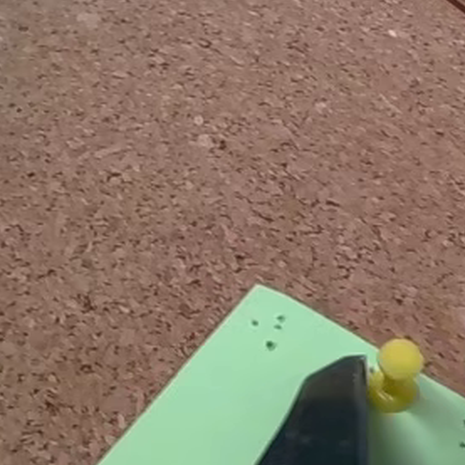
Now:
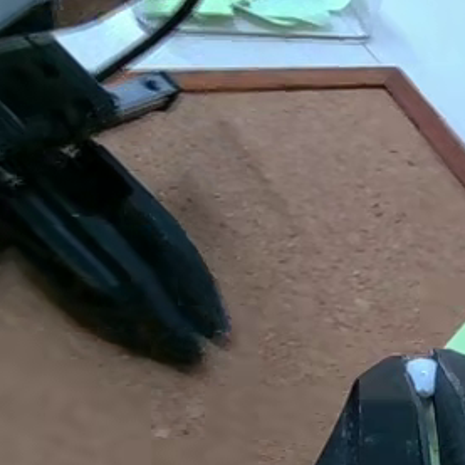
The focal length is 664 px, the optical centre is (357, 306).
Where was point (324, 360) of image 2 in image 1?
[21, 97]
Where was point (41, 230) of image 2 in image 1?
out of view
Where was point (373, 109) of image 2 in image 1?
out of view
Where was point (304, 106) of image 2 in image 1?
out of view
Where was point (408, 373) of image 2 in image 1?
on the gripper
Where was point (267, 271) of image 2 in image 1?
out of view
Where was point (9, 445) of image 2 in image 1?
out of view
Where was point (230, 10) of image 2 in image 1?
out of view
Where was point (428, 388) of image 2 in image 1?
on the gripper
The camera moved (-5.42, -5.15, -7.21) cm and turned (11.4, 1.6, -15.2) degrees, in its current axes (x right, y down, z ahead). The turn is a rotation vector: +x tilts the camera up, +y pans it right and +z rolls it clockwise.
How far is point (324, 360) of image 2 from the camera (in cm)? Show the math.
Same point in image 1: (21, 97)
Lens distortion: too large to triangulate
Depth ≈ 21.7 cm
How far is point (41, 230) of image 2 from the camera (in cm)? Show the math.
Same point in image 1: out of view, so can't triangulate
Depth ≈ 18.6 cm
